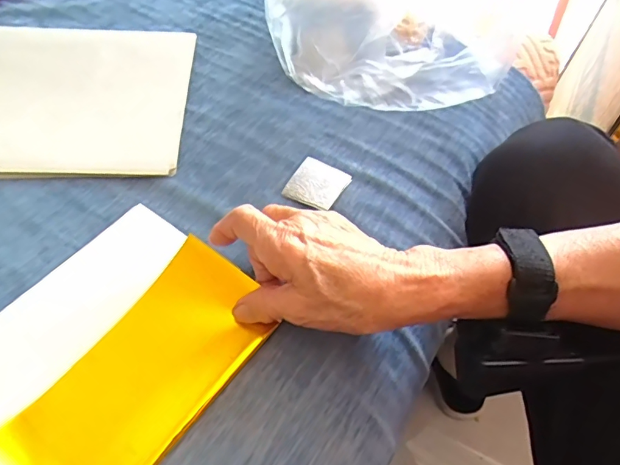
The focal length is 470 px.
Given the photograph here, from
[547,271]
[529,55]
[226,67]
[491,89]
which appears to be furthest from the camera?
[529,55]

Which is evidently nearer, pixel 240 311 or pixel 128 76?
pixel 240 311

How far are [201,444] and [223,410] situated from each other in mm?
22

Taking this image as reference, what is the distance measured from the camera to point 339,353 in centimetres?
31.0

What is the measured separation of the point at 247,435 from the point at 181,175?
217 millimetres

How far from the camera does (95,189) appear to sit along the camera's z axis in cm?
38.7

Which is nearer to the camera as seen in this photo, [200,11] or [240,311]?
[240,311]

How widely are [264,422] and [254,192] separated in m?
0.18

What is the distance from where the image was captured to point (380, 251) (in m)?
0.29

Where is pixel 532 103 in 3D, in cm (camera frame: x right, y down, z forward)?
(23.3, -13.5, 49.3)

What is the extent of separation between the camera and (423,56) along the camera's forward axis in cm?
46.5

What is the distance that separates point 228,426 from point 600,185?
0.30m

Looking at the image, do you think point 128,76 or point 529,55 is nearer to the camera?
point 128,76

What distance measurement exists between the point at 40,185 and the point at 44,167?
2.0cm

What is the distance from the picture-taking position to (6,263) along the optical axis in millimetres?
343

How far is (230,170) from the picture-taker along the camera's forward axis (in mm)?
401

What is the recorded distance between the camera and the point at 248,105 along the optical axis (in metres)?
0.45

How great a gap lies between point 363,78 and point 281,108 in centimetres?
8.1

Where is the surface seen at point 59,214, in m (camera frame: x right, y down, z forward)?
(-0.197, -0.014, 0.372)

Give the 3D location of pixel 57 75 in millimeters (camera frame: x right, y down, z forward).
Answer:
(-242, -150, 451)

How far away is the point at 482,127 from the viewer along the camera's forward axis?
43.9 centimetres

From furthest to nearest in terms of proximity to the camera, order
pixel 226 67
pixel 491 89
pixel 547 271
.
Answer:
pixel 226 67 → pixel 491 89 → pixel 547 271

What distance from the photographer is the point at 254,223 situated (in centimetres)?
28.9
